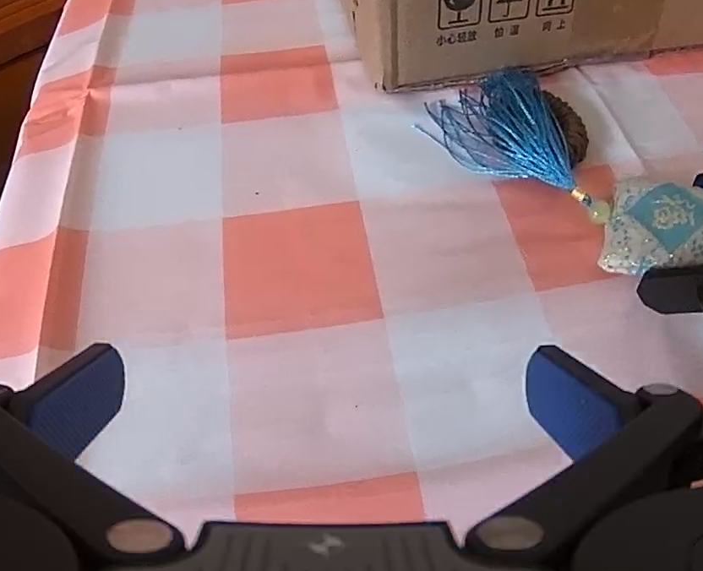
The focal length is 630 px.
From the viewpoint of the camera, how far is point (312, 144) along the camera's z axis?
27.0cm

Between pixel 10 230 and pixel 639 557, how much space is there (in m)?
0.27

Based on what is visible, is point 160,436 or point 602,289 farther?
point 602,289

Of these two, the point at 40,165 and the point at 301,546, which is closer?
the point at 301,546

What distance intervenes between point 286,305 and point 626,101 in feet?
0.63

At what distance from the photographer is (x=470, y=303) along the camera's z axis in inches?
8.73

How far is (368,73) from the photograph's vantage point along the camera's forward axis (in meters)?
0.29

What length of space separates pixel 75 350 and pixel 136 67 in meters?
0.17

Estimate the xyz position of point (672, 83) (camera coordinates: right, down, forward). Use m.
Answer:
(0.170, -0.101, 0.288)

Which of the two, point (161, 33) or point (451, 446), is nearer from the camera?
point (451, 446)

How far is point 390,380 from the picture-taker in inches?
8.11

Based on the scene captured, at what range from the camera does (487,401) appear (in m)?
0.20

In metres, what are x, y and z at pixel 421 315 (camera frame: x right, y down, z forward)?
(0.024, 0.011, 0.220)

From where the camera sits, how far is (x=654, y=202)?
8.51 inches

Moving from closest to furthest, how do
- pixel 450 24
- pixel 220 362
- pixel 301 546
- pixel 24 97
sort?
pixel 301 546 → pixel 220 362 → pixel 450 24 → pixel 24 97

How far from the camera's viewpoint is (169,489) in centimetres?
18.4

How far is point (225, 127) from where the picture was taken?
27.7cm

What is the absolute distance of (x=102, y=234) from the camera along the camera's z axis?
24.2 cm

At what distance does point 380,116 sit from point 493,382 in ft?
0.45

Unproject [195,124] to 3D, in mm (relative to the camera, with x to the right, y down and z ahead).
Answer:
(-72, -74, 278)

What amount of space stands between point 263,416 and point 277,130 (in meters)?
0.14

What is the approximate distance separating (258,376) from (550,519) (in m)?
0.15

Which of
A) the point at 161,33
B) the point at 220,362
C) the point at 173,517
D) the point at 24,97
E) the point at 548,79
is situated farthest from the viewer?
the point at 24,97
